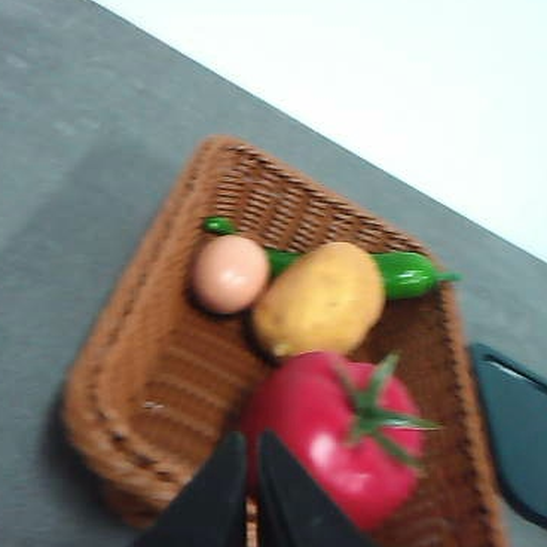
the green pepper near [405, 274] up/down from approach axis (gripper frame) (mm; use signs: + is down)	72
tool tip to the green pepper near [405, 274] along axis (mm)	307
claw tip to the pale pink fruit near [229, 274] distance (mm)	244
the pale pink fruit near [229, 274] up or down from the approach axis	down
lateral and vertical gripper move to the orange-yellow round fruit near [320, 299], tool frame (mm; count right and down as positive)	34, 57
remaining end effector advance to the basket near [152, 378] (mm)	187
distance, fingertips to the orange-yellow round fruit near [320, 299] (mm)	231
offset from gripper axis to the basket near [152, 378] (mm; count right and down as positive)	-49, 84
